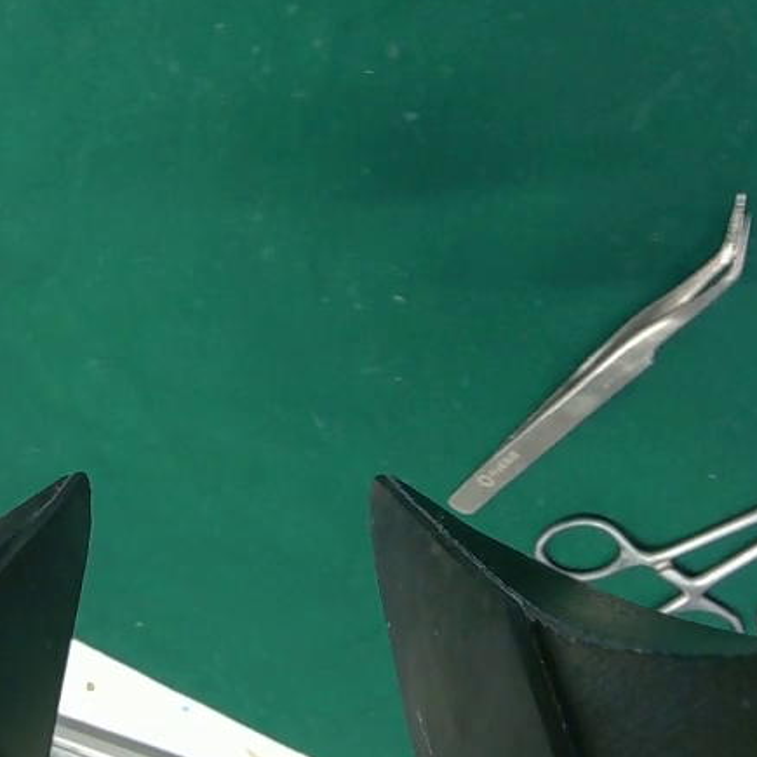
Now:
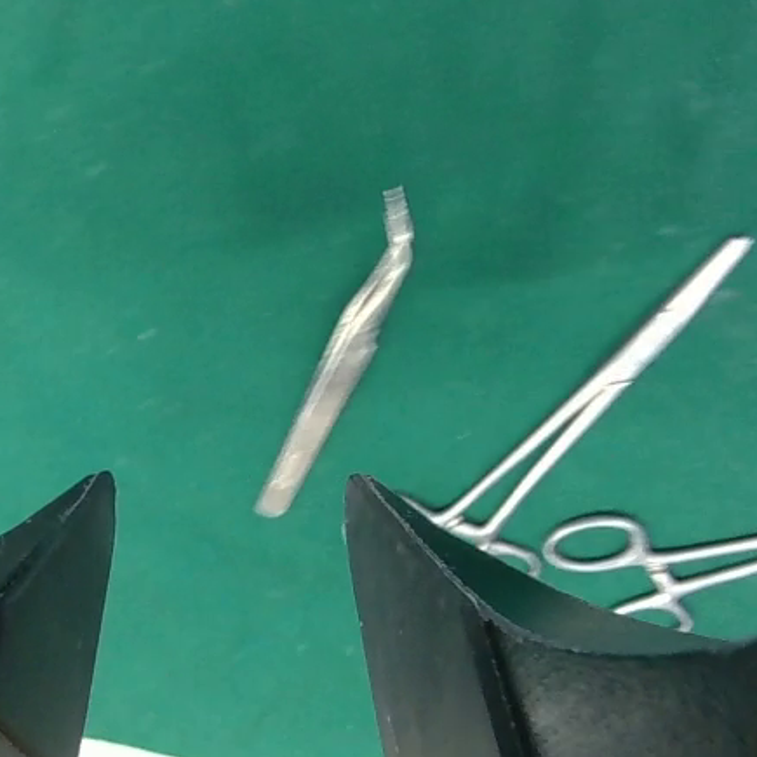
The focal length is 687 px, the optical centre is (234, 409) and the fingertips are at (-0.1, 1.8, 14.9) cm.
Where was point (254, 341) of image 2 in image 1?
[517, 328]
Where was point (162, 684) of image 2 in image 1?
[274, 657]
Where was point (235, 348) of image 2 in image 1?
[493, 331]
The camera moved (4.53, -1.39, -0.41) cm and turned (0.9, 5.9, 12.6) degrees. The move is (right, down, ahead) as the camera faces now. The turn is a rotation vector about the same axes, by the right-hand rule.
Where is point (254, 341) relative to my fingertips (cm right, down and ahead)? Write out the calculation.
In image 1: (517, 328)
Lens distortion: small
Corrected for the turn = (517, 328) rotated by (-0.9, -5.9, -12.6) degrees = (415, 291)
Disparity in x = 415 - 254 = 161 px
Pixels from centre = 415 - 234 = 181 px
Depth = (focal length · move right - pixels from centre · move ahead) / disparity = (687 · 4.53 - 181 · (-0.41)) / 161 = (3112.11 - (-74.21)) / 161 = 3186.32 / 161 = 19.8 cm
Right of the camera = (x - centre x) · depth / focal length = (254 - 234) · 19.8 / 687 = 0.6 cm
Down from the camera = (y - centre y) · depth / focal length = (341 - 409) · 19.8 / 687 = -2.0 cm
Offset = (right, down, depth) - fingertips = (0.6, -2.0, 19.8) - (-0.1, 1.8, 14.9) = (0.7, -3.8, 4.9) cm
If I closed now, would that point be between the fingertips? no
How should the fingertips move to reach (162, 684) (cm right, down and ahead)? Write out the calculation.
In image 1: (274, 657)
Lens distortion: small
Corrected for the turn = (274, 657) rotated by (-0.9, -5.9, -12.6) degrees = (258, 661)
Disparity in x = 258 - 162 = 96 px
Pixels from centre = 258 - 234 = 24 px
Depth = (focal length · move right - pixels from centre · move ahead) / disparity = (687 · 4.53 - 24 · (-0.41)) / 96 = (3112.11 - (-9.84)) / 96 = 3121.95 / 96 = 32.5 cm
Right of the camera = (x - centre x) · depth / focal length = (162 - 234) · 32.5 / 687 = -3.4 cm
Down from the camera = (y - centre y) · depth / focal length = (684 - 409) · 32.5 / 687 = 13.0 cm
Offset = (right, down, depth) - fingertips = (-3.4, 13.0, 32.5) - (-0.1, 1.8, 14.9) = (-3.3, 11.2, 17.6) cm
If I closed now, would that point be between the fingertips? no
